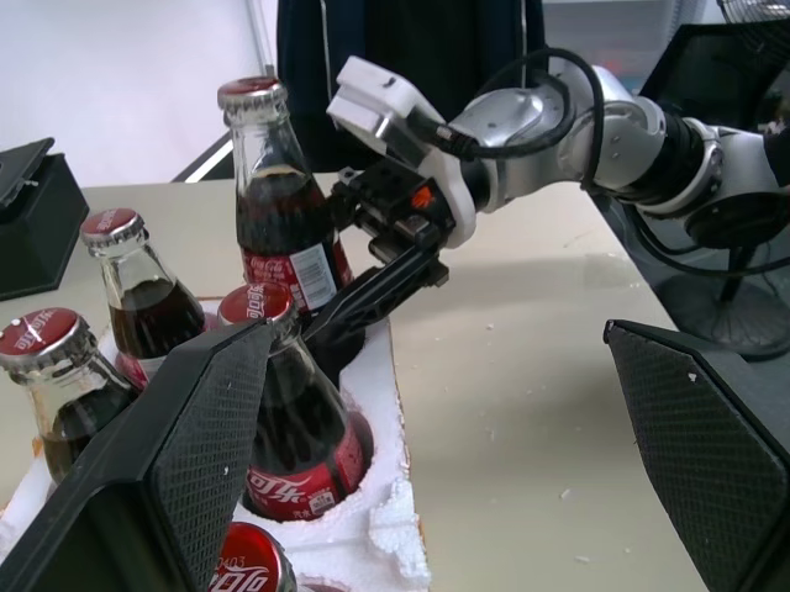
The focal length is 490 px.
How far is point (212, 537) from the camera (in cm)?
7.0
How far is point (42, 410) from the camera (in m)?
0.178
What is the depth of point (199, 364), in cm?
7.3
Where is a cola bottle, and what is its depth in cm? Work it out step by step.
Pixel: (286, 233)
Edge pixels: (230, 82), (312, 317)
Apparent size = √((312 - 230)² + (317 - 82)²) = 249 px
True size ≈ 11.6 cm
Distance = focal length · true size / apparent size = 490 · 11.6 / 249 = 22.8 cm
